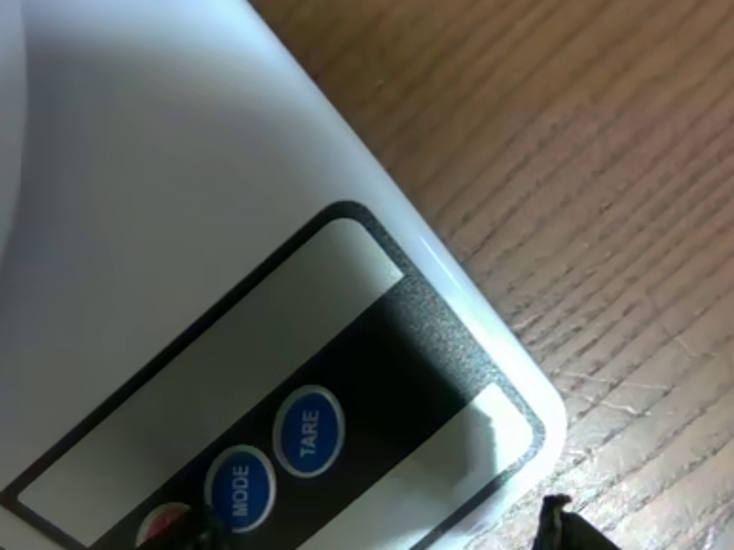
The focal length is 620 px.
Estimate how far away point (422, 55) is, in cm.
10.5
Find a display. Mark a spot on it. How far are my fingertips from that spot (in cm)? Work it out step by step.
Where the fingertips would meet: at (381, 548), depth ≈ 9.5 cm
Display: at (203, 376), depth ≈ 9.0 cm
Forward = object depth - fingertip depth = 9.0 - 9.5 = -0.5 cm
Right of the fingertips ≈ -2.6 cm
Down from the fingertips ≈ -2.7 cm
Total distance = sqrt(forward^2 + right^2 + down^2) = sqrt((-0.5)^2 + (-2.6)^2 + (-2.7)^2) = 3.8 cm
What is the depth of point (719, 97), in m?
0.11
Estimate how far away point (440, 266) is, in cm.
9.4
